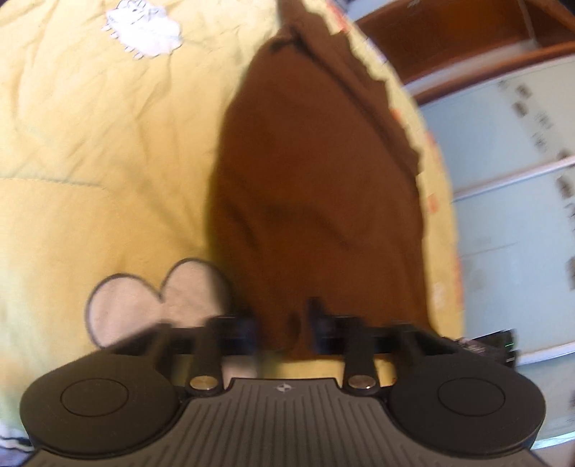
- What depth does the camera see the spot at (328, 28) at?
- roughly 36.0 cm
- Along the viewing direction, how far away is the spot at (346, 383)?
- roughly 6.0 cm
- Need depth of the spot at (397, 343) from the camera.
- roughly 8.2 cm
- Estimate depth: the spot at (444, 216).
- roughly 64.2 cm
- At what distance from the camera does the spot at (469, 277) appear?
- roughly 93.1 cm
- The spot at (131, 180) nearer to the lens than the spot at (247, 198)? Return a boolean.
- true
